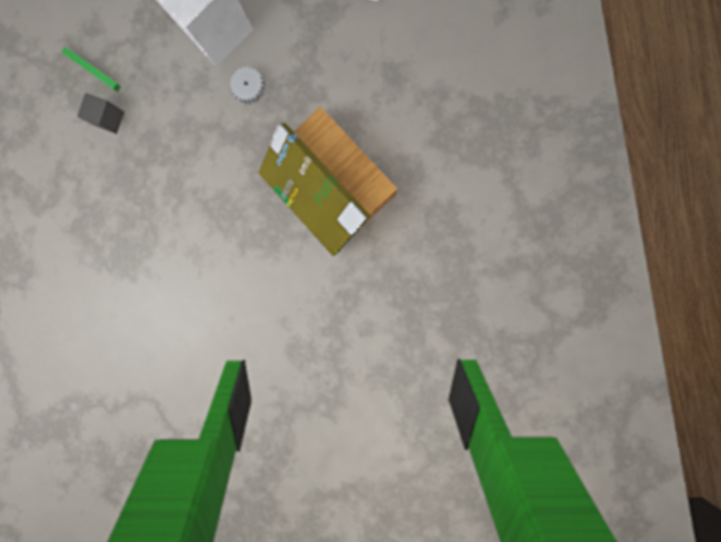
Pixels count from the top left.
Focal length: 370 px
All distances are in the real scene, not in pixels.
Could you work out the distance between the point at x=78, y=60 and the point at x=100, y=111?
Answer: approximately 9.3 centimeters
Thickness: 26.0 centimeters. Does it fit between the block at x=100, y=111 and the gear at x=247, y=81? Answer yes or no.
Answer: no
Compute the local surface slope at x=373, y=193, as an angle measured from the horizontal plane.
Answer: approximately 0°
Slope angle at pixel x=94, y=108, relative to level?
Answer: approximately 1°
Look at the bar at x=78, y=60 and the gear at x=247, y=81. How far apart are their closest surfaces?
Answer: approximately 14.8 centimeters
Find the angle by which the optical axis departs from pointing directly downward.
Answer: approximately 3°
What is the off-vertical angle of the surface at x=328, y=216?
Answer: approximately 47°
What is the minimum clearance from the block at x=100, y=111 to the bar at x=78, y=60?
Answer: approximately 2.0 centimeters
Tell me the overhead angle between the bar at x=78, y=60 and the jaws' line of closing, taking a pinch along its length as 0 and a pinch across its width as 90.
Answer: approximately 36°
